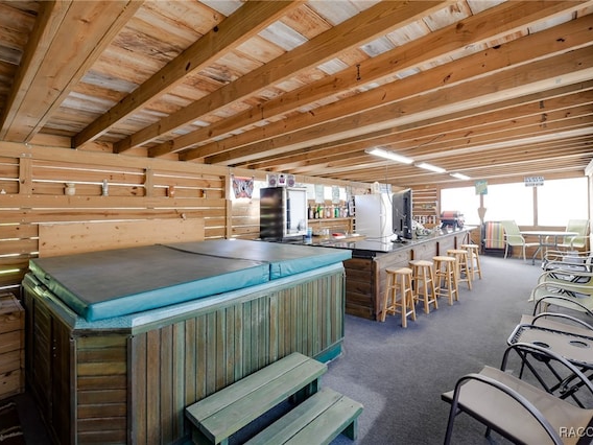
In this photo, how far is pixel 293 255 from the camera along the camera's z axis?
3003mm

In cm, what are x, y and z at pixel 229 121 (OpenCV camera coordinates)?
(-85, -127, 372)

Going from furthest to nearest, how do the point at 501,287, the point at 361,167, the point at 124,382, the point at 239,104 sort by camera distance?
the point at 361,167, the point at 501,287, the point at 239,104, the point at 124,382

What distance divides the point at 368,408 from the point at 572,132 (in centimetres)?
470

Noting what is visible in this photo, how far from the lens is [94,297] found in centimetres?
173

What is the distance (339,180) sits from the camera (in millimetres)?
9166

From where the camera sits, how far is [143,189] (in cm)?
493

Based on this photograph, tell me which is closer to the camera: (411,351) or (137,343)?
(137,343)

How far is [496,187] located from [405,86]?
989cm

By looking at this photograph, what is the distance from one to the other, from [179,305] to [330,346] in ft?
6.04

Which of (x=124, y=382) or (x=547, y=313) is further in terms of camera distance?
(x=547, y=313)

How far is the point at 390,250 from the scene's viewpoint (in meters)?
4.25

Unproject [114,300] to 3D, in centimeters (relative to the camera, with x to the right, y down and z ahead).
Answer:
(-102, 44, 167)

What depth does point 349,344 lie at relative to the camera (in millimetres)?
3530

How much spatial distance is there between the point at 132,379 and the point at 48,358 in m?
0.98

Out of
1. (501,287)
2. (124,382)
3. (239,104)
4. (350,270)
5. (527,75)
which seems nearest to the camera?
(124,382)

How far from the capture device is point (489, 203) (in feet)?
34.6

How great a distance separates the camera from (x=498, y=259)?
30.4ft

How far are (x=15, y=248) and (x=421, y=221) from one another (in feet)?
32.8

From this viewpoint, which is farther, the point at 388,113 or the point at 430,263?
the point at 430,263

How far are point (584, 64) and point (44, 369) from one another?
4.79 meters

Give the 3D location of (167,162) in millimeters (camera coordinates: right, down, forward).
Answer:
(-2255, -1054, 5181)

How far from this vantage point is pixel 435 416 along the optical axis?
2244mm
